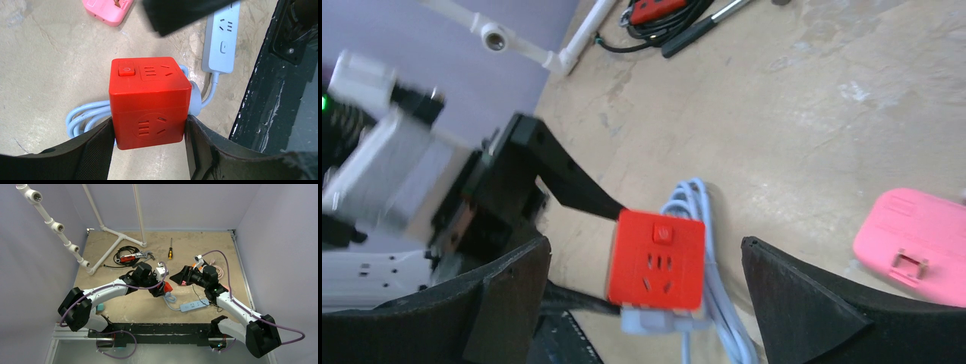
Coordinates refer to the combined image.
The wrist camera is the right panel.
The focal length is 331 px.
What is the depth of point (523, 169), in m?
0.214
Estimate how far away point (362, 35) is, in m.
0.544
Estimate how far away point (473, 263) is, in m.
0.174
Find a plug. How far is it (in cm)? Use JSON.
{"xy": [656, 321], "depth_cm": 21.6}
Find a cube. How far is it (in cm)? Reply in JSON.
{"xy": [658, 260], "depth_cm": 21.1}
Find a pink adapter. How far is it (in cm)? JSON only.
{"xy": [913, 242], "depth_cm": 19.4}
